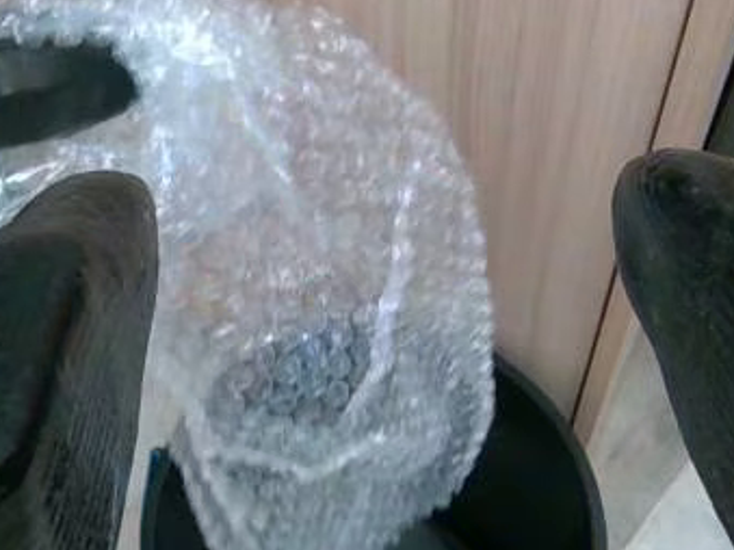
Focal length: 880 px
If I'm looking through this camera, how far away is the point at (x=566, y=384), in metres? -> 0.637
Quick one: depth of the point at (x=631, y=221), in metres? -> 0.098
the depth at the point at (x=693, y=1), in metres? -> 0.368
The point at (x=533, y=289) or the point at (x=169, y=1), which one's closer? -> point at (x=169, y=1)
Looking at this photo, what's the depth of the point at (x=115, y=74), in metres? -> 0.216
